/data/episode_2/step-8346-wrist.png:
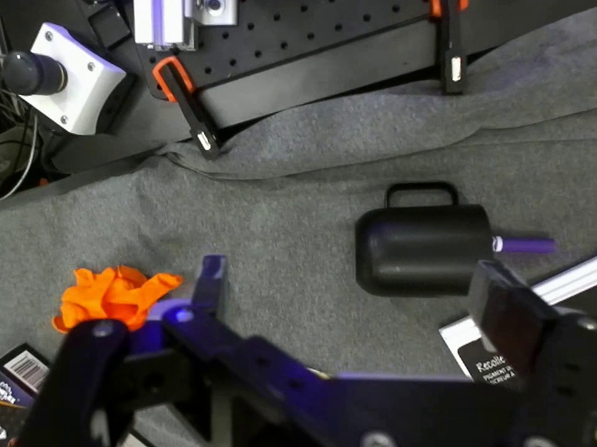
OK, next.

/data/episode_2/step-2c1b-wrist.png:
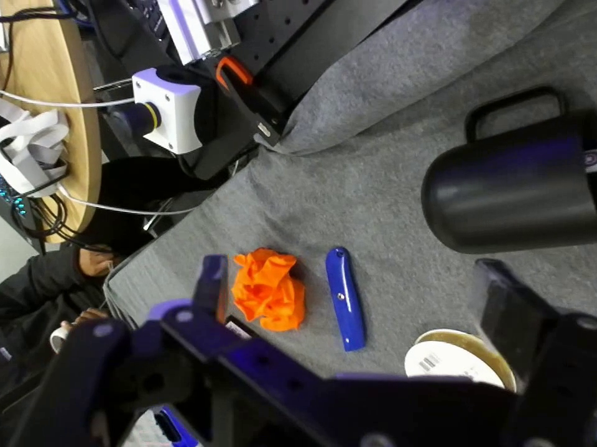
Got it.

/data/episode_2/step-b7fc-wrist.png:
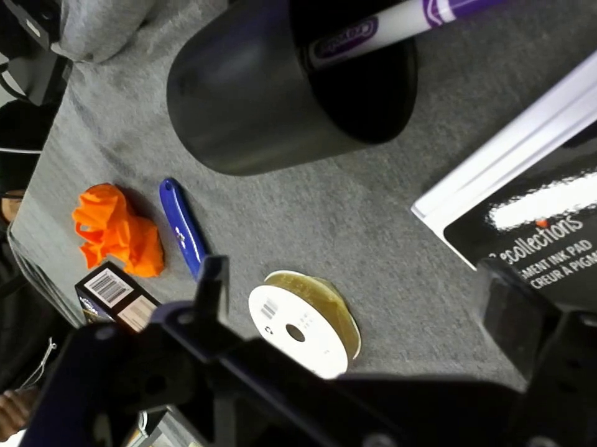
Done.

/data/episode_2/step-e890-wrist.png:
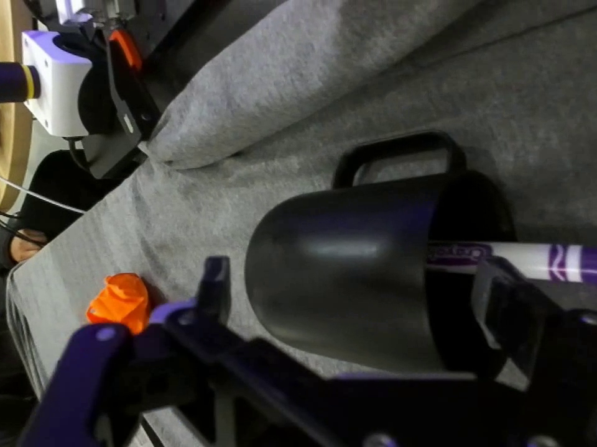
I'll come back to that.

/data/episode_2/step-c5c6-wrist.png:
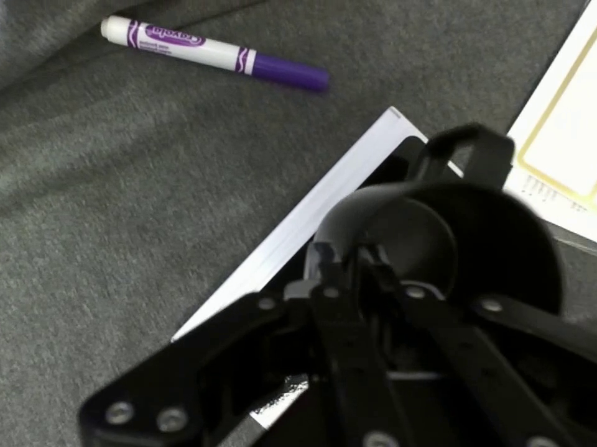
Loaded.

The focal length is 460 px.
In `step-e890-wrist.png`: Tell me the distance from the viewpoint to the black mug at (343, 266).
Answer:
17.7 cm
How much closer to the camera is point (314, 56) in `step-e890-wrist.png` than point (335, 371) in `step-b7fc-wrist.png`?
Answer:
15.5 cm
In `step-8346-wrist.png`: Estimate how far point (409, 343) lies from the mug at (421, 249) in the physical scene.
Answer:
15.0 cm
